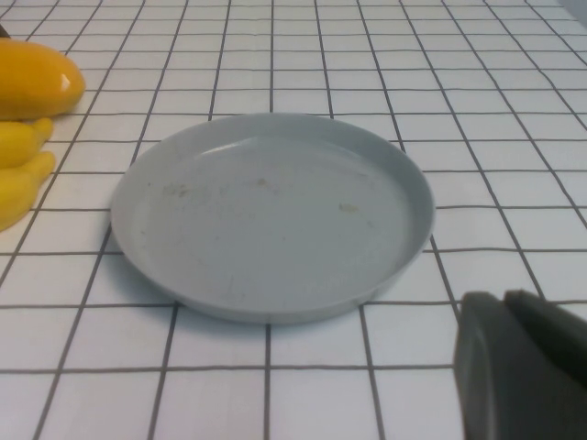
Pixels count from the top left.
### In terms of distance to the camera, which is greater: the orange fruit near <38, 78> or the grey plate near <275, 212>?
orange fruit

### Between pixel <558, 189> and pixel <297, 402>, what's closest to the camera?
pixel <297, 402>

### Camera-to-pixel <515, 74> range (cm)? Roughly is fine. Leave out the unit.
52

### What's farther from the viewpoint: pixel <72, 348> or pixel <492, 225>?
pixel <492, 225>

### Can you tell me which is farther away, pixel <275, 15> or pixel <326, 66>?
pixel <275, 15>

### Determine the distance from the orange fruit near <38, 78> to the grey plate near <275, 212>. (Unit: cm) Roughly is fine. Leave out the unit.
21

### How far off is pixel <275, 15> from pixel <558, 189> (cm)? Roughly is fine. Leave out the unit.
38

